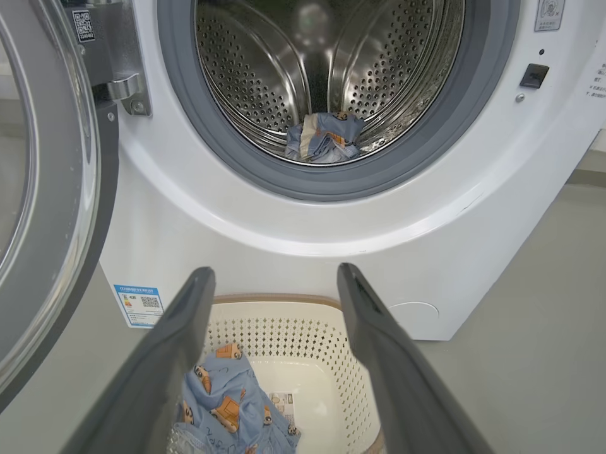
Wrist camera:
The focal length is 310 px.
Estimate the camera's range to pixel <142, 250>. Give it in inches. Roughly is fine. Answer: 16 in.
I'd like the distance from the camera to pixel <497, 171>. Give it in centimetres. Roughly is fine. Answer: 37 cm.
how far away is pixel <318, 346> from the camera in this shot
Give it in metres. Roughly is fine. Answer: 0.52 m.
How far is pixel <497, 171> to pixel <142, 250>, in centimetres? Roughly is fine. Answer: 45 cm.
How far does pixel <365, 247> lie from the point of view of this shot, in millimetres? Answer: 427 mm.
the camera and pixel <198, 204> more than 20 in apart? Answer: No.
